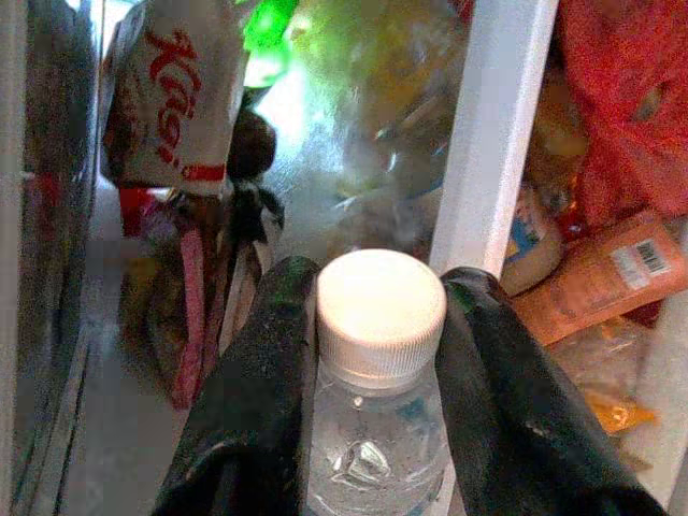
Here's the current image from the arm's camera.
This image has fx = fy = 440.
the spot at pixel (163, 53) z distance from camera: 316 millimeters
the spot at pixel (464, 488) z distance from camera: 75 millimeters
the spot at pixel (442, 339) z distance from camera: 91 millimeters
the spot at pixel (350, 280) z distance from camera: 91 millimeters
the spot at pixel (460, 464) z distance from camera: 79 millimeters
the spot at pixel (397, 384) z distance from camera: 87 millimeters
